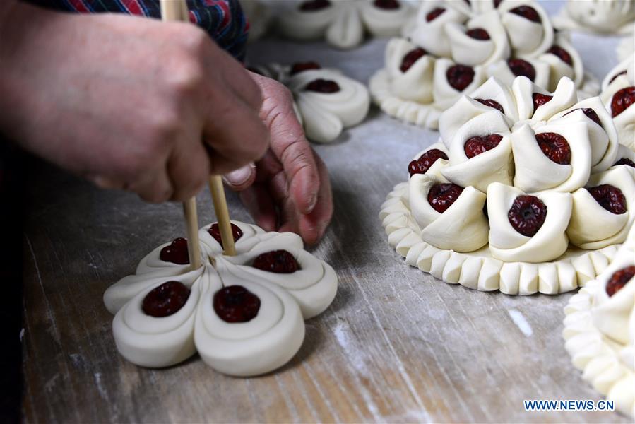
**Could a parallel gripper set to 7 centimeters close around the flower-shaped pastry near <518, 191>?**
Nope.

